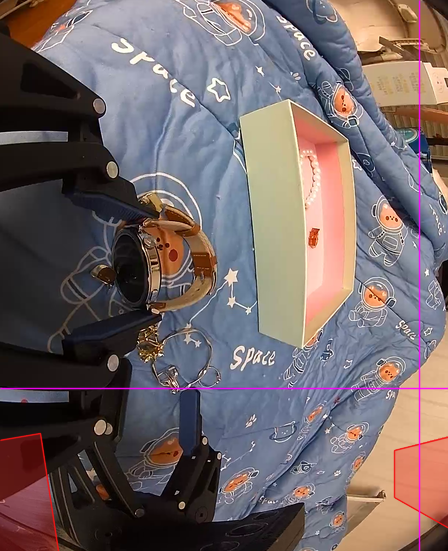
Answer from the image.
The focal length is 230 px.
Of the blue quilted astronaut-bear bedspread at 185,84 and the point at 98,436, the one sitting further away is the blue quilted astronaut-bear bedspread at 185,84.
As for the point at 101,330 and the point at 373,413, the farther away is the point at 373,413.
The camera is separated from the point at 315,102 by twenty-three centimetres.
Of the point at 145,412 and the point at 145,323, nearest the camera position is the point at 145,323.
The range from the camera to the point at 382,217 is twenty-nine centimetres.
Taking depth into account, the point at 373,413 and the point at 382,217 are forty-six centimetres apart.
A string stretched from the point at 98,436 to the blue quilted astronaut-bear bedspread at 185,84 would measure twenty centimetres.
